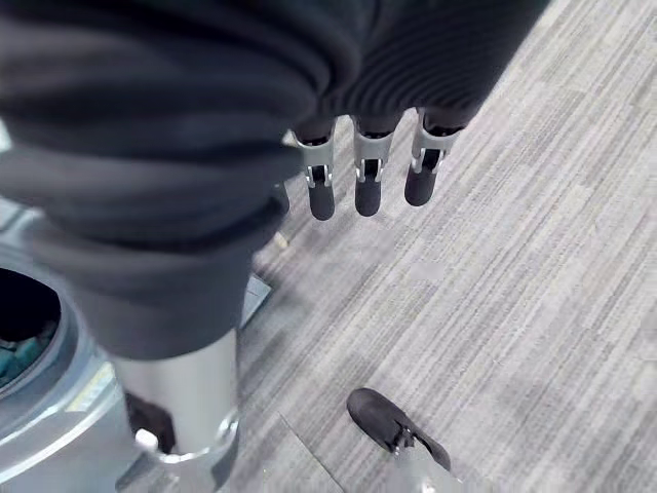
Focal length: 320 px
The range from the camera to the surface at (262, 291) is 64.5 centimetres.
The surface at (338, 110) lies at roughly 7.3 centimetres from the camera.
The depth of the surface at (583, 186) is 57.3 centimetres.
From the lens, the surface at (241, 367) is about 62.3 centimetres away.
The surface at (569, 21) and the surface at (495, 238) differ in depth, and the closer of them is the surface at (495, 238).
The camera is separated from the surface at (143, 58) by 3.6 centimetres.
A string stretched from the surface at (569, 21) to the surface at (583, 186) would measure 41.9 centimetres.
